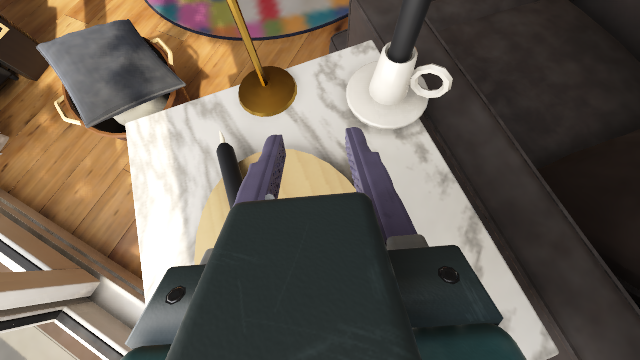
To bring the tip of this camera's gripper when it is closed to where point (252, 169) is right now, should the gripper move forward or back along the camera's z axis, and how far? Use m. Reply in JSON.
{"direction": "back", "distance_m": 0.041}

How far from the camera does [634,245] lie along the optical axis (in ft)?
0.838

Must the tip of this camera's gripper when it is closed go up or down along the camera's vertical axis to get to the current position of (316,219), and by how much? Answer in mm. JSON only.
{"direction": "down", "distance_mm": 35}

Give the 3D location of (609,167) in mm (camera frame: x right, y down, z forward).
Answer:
(412, -18, 334)

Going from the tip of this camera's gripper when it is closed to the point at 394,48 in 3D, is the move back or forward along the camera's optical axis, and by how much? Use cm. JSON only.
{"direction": "forward", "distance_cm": 3.4}

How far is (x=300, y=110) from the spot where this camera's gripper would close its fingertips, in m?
0.118

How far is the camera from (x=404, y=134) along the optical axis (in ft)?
0.831

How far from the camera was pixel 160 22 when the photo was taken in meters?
1.207

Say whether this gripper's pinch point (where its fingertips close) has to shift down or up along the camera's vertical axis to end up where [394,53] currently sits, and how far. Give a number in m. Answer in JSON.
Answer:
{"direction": "up", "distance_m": 0.083}

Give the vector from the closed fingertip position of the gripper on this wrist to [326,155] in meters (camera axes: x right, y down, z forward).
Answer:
(0.011, 0.001, 0.084)

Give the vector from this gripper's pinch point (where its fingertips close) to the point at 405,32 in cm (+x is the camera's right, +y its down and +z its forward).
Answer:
(7.0, -8.8, 1.7)

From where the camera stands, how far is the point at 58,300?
2.067 feet

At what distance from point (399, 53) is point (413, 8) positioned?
38mm

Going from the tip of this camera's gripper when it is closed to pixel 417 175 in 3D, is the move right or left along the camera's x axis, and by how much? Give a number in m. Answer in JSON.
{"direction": "right", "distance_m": 0.103}

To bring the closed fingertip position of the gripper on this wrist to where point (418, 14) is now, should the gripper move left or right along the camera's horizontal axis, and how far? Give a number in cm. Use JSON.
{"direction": "right", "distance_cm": 7.5}

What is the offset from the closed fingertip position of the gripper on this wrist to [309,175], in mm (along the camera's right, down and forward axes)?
(-7, 23, 65)

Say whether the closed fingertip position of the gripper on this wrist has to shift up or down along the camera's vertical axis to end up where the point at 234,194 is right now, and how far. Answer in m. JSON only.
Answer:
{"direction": "down", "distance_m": 0.040}

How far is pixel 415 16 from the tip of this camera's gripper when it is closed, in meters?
0.117
